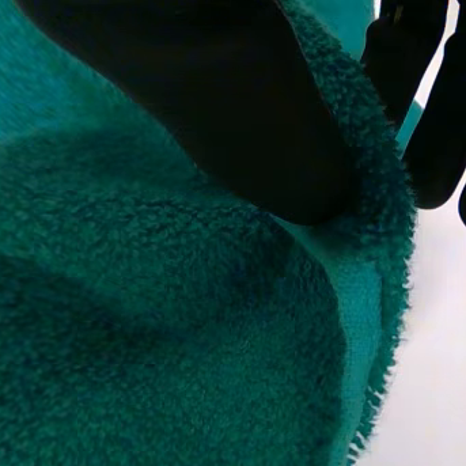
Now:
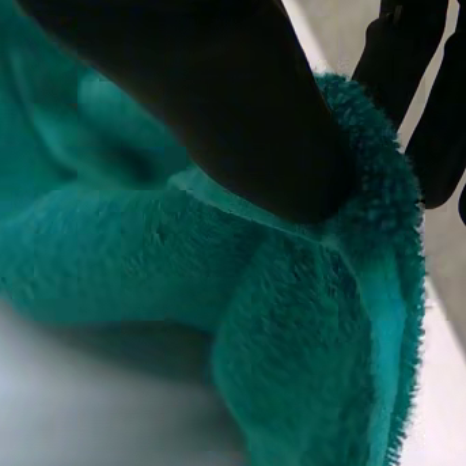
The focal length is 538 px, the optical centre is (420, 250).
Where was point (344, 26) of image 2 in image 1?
out of view
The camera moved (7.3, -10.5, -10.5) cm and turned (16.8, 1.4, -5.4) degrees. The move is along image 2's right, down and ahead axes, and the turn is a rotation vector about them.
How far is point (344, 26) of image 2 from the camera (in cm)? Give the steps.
Match in image 1: out of view, so can't triangulate
Depth ≈ 86.3 cm
